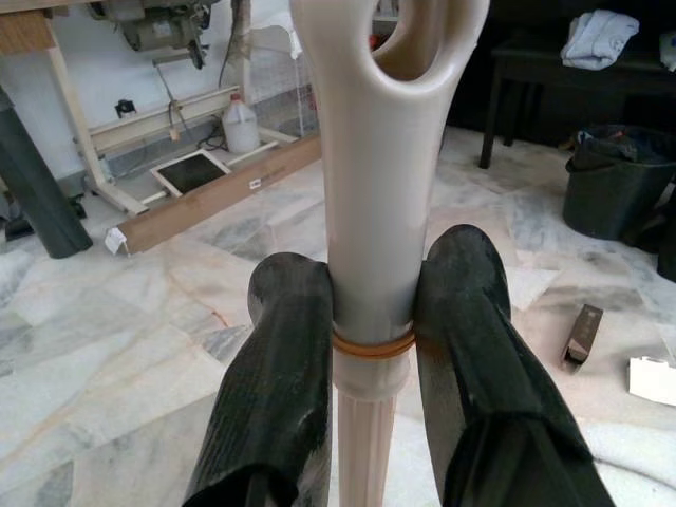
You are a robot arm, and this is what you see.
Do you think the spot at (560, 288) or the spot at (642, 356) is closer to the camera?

The spot at (642, 356).

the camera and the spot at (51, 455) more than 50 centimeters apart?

Yes.

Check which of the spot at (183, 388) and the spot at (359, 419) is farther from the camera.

The spot at (183, 388).

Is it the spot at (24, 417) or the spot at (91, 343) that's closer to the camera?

The spot at (24, 417).

